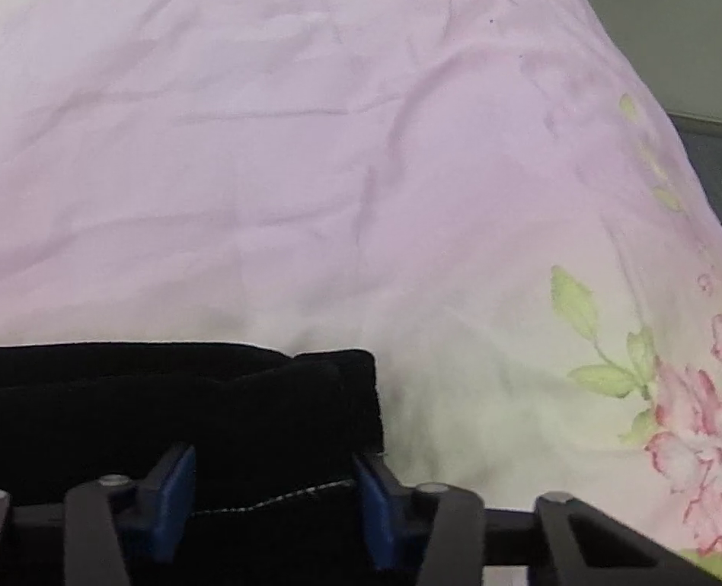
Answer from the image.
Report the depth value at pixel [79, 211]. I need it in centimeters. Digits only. 20.8
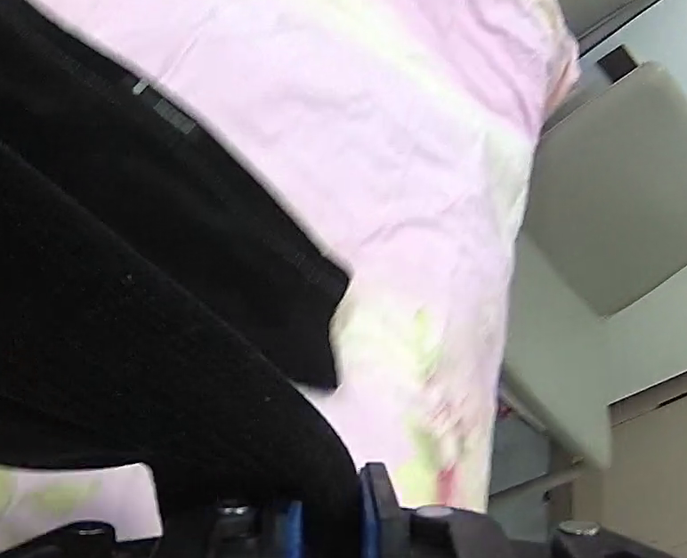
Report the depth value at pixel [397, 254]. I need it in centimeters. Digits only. 59.1
